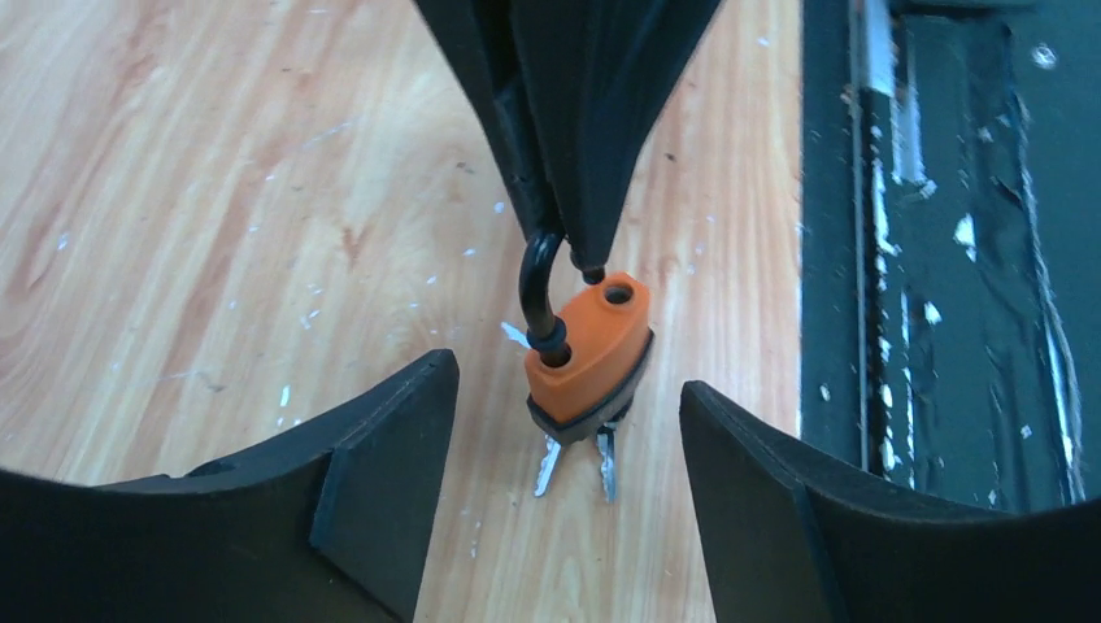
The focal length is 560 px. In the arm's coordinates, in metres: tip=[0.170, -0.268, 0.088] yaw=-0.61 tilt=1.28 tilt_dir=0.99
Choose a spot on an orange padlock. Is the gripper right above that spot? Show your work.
Orange padlock: pixel (583, 390)
Where the gripper would land: (557, 387)
Offset right in the image: about 0.007 m
Offset up in the image: about 0.001 m
Image right, in the arm's axes = (cos(yaw), sin(yaw)) = (cos(-0.61), sin(-0.61)) = (0.820, -0.573)
Image up, in the arm's axes = (-sin(yaw), cos(yaw)) = (0.573, 0.820)
Move = offset right * image right + offset up * image up = 0.007 * (0.820, -0.573) + 0.001 * (0.573, 0.820) = (0.006, -0.003) m
Target = tip + move = (0.170, -0.268) + (0.006, -0.003) = (0.176, -0.271) m
Length of the move = sqrt(0.006^2 + (-0.003)^2) = 0.007 m
Lined up (within 0.02 m)? 0.007 < 0.02, so yes
